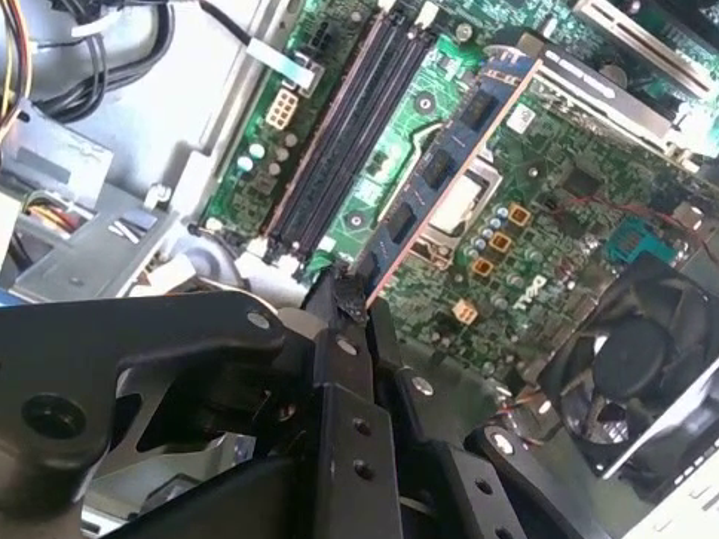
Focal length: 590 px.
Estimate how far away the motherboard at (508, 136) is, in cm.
31.7
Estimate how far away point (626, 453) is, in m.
0.260
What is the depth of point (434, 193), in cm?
15.8
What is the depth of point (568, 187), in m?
0.343
